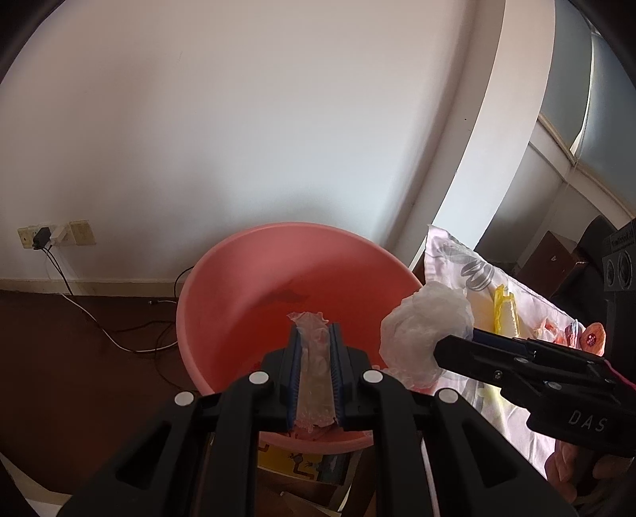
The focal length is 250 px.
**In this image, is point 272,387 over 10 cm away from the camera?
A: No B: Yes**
A

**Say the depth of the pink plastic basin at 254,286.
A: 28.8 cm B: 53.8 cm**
A

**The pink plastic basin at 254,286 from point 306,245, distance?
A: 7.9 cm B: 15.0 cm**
A

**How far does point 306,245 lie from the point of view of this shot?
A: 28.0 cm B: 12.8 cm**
A

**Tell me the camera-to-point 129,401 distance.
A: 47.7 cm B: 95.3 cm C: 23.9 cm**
A

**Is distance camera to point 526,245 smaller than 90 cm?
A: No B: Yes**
A

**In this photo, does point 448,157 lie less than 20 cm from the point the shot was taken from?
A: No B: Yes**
A

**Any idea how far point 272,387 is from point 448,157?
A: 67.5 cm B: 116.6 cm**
A

